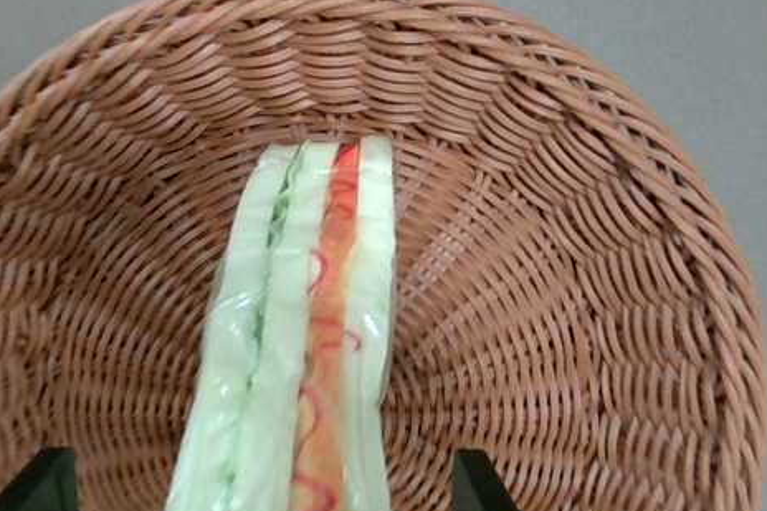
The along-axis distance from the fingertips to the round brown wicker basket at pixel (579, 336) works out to 0.081 meters.
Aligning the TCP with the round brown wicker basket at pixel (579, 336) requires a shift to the right.
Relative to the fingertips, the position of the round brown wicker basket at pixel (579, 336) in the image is higher.
